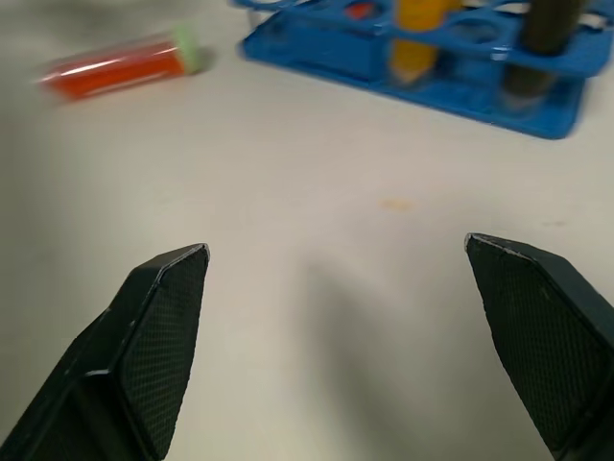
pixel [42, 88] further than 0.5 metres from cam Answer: no
